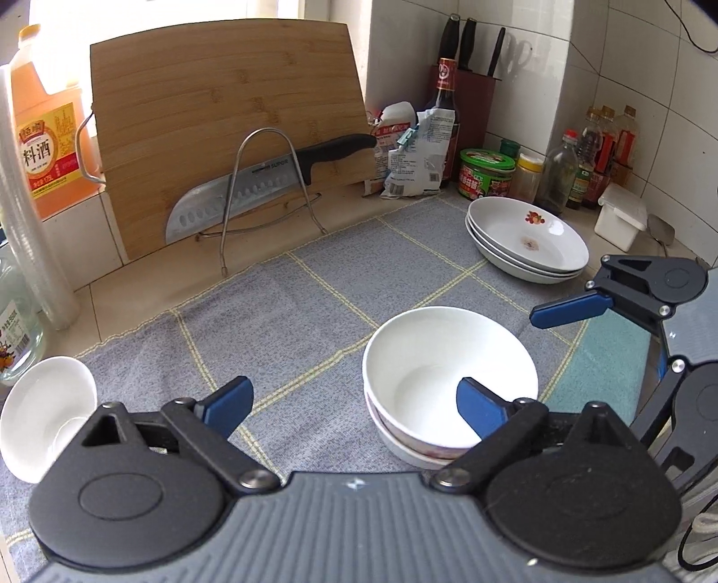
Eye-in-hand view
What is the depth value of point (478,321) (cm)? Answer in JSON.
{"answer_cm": 23.0}
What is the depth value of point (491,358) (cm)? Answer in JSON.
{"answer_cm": 22.6}
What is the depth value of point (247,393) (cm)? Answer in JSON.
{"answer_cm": 13.8}
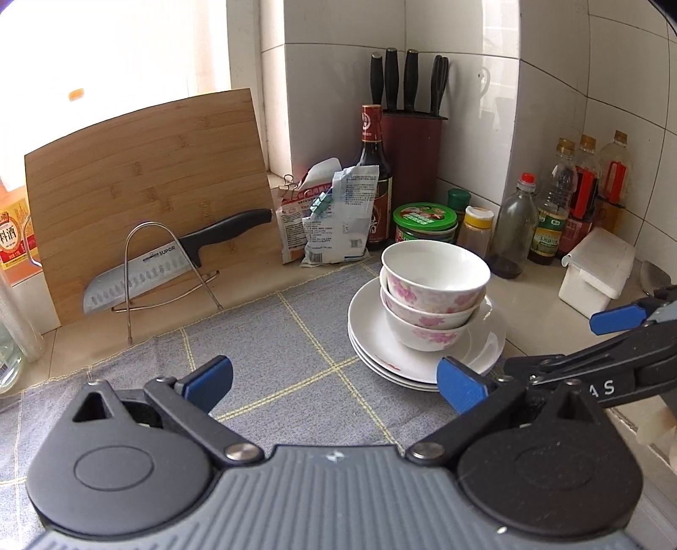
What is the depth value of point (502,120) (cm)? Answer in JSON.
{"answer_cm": 39.0}
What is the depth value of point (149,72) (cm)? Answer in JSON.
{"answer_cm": 41.5}
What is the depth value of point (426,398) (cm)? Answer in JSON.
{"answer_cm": 30.4}
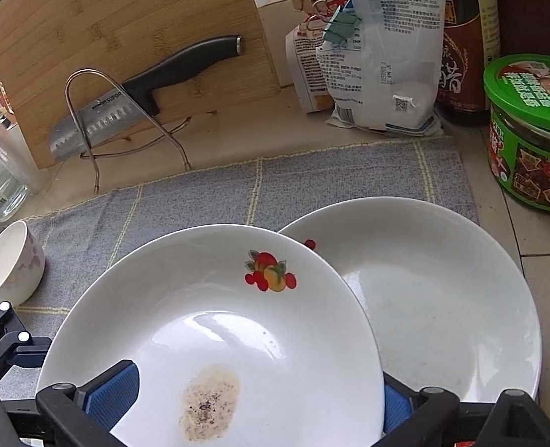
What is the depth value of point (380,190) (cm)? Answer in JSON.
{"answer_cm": 27.6}
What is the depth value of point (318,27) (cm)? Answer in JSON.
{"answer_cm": 31.7}
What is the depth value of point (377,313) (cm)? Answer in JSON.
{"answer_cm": 21.6}
